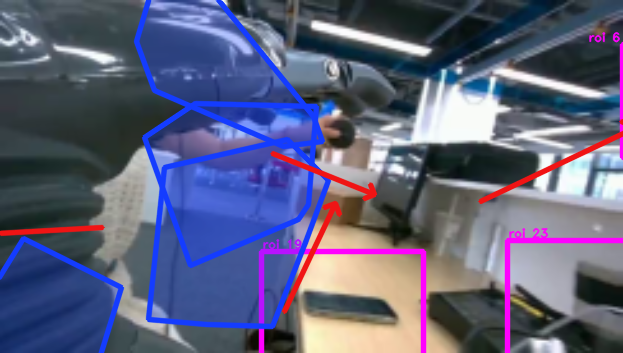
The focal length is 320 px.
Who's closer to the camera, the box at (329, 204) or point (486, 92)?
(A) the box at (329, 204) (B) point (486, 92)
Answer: (A) the box at (329, 204)
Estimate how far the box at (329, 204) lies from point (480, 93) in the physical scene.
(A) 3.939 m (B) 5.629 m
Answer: (A) 3.939 m
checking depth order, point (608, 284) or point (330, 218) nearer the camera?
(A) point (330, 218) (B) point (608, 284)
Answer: (B) point (608, 284)
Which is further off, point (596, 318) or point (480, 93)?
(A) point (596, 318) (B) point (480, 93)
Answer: (B) point (480, 93)
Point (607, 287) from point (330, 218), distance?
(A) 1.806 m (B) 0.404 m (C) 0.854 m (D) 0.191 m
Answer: (C) 0.854 m
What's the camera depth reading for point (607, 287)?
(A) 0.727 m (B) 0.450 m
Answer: (B) 0.450 m
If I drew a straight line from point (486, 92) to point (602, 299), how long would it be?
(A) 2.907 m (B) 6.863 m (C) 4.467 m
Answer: (C) 4.467 m
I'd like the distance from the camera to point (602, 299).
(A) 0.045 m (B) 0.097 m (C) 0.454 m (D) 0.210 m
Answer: (C) 0.454 m
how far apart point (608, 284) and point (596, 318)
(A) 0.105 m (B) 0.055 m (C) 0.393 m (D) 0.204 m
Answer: (B) 0.055 m
